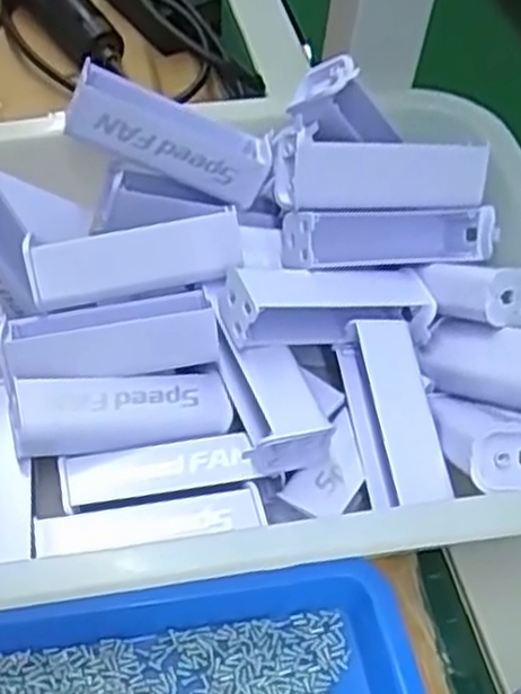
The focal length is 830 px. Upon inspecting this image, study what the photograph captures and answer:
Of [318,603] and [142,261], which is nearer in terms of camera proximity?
[318,603]

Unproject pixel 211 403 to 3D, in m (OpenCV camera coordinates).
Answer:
(-0.024, 0.028, 0.401)

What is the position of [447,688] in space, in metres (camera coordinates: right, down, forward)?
(0.080, 0.147, 0.351)

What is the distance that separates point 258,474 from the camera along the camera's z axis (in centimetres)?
37.8

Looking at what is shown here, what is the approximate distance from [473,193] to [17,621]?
0.29 metres

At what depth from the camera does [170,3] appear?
58.5 centimetres

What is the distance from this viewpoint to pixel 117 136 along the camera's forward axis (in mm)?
418

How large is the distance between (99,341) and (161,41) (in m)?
0.36

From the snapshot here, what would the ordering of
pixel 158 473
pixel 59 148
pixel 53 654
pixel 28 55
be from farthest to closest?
pixel 28 55, pixel 59 148, pixel 158 473, pixel 53 654

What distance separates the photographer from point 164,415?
390mm

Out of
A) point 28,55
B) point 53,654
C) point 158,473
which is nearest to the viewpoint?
point 53,654

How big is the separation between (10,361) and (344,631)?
0.19m

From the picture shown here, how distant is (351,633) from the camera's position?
0.36 meters

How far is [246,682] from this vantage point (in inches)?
13.38

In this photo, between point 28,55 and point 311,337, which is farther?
point 28,55

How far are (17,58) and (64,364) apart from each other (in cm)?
34.2

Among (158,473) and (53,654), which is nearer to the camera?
(53,654)

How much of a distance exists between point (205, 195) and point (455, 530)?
22.2cm

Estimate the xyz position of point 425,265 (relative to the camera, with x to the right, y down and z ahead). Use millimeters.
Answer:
(81, -39, 428)

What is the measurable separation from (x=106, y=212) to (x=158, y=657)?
0.23 meters

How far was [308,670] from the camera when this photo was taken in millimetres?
345

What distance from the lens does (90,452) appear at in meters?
0.38

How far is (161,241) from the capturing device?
1.320ft
